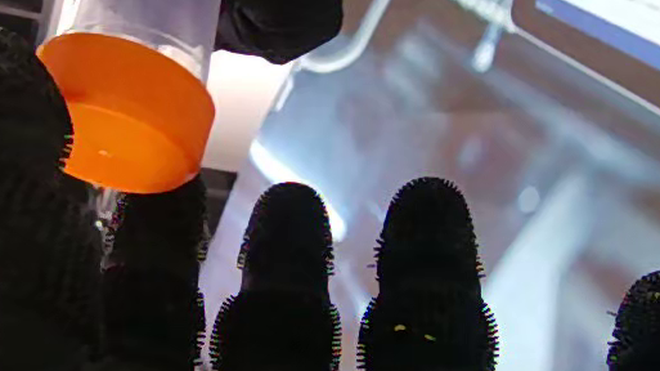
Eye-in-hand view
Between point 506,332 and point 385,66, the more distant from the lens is point 385,66.
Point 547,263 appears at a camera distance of 76.4cm.
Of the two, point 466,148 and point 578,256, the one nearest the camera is point 578,256.
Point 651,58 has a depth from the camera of 70.6cm.
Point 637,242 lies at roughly 69.3cm from the camera.
